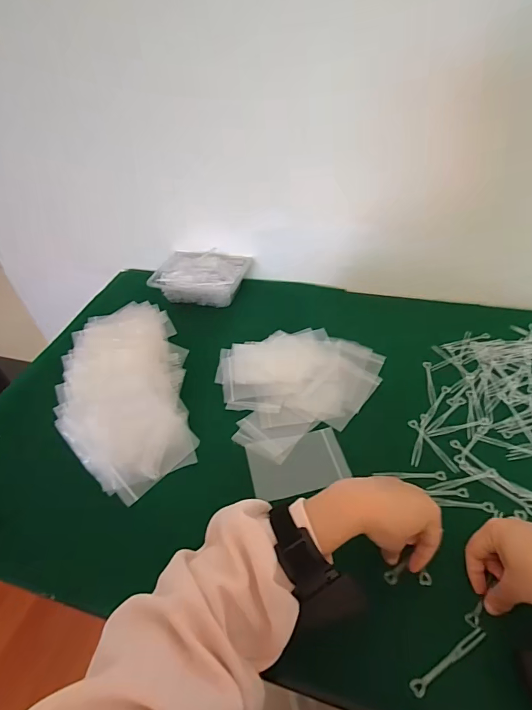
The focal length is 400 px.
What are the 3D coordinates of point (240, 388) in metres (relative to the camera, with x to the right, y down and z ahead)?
(-0.038, 0.050, 0.603)

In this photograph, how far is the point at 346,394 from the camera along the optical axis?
22.82 inches

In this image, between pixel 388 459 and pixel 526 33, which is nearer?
pixel 388 459

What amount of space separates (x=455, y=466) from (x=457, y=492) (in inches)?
1.31

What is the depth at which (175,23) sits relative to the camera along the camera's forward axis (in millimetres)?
729

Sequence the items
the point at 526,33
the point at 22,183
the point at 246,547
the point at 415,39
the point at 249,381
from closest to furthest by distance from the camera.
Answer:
the point at 246,547 → the point at 249,381 → the point at 526,33 → the point at 415,39 → the point at 22,183

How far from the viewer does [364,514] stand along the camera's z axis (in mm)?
377

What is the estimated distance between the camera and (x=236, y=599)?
32.9 centimetres

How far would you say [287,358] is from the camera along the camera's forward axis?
0.63 meters

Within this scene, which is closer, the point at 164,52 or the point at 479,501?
the point at 479,501

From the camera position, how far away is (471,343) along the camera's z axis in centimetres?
63.9

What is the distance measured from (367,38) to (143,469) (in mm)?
895

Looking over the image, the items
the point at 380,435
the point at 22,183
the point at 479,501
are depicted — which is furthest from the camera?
the point at 22,183

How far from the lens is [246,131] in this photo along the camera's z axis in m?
0.85

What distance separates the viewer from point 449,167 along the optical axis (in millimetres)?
845

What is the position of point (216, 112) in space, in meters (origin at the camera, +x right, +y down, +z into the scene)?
(-0.101, -0.500, 0.826)

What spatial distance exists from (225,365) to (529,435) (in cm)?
43.0

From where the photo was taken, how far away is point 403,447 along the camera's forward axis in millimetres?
522

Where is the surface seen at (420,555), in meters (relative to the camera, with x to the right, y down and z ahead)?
(0.158, 0.205, 0.410)

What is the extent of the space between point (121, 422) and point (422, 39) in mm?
889

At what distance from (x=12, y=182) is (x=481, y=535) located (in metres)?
1.04

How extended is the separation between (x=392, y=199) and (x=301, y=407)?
1.924 feet
